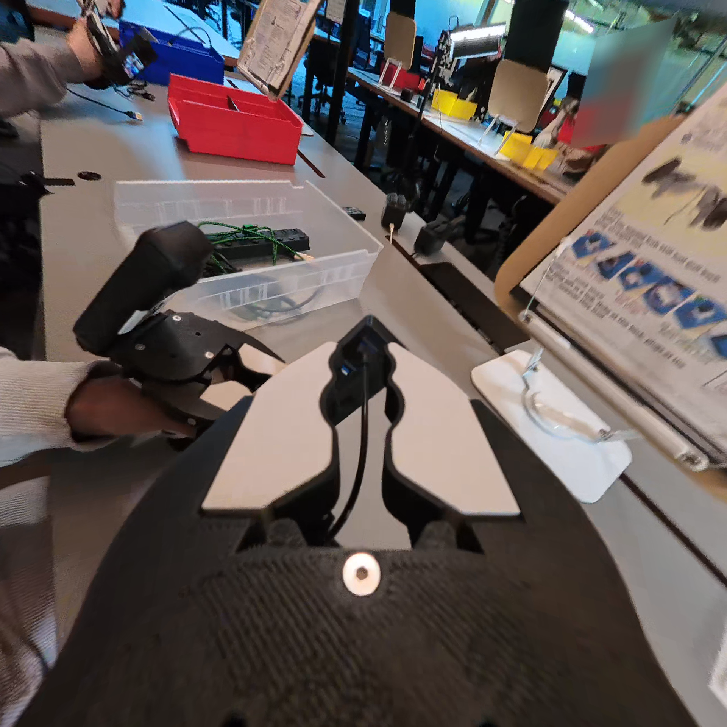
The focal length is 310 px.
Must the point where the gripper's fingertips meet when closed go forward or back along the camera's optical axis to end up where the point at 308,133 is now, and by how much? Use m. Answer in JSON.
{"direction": "forward", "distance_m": 0.944}

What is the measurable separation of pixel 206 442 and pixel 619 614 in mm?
90

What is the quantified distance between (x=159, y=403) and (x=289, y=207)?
1.482ft

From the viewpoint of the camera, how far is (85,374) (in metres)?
0.226

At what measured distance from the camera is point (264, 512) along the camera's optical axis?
63 millimetres

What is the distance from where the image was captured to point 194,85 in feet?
2.592

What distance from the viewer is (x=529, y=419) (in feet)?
1.462

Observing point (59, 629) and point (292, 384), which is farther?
point (59, 629)

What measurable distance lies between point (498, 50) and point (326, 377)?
2392mm

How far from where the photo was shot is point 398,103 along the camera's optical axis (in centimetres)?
207.6

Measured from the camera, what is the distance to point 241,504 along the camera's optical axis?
0.065 m

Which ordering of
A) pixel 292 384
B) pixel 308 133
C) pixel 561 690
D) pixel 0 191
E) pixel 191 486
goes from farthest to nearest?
pixel 308 133, pixel 0 191, pixel 292 384, pixel 191 486, pixel 561 690

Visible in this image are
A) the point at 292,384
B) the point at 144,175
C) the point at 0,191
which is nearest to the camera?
the point at 292,384

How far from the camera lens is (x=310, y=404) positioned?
0.093 meters

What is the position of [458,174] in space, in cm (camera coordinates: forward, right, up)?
(332.8, 103.9, 206.0)

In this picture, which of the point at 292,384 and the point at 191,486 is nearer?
the point at 191,486

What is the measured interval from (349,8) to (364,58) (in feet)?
15.075

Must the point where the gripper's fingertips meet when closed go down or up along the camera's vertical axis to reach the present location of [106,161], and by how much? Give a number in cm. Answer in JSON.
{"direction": "up", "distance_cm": 39.5}

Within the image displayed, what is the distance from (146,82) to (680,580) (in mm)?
1692

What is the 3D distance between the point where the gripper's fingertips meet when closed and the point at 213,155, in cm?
88.2

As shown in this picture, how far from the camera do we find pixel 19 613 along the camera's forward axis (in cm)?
26.5

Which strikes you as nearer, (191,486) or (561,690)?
(561,690)

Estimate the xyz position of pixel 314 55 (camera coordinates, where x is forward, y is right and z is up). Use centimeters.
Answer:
(328.0, -53.1, 331.7)

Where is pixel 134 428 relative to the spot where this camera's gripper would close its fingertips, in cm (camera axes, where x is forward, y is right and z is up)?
(8.7, -17.5, -5.7)

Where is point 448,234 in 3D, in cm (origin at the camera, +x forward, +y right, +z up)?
(65.9, 18.3, 27.9)

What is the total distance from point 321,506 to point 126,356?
0.195 metres

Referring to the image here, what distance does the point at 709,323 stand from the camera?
0.272m
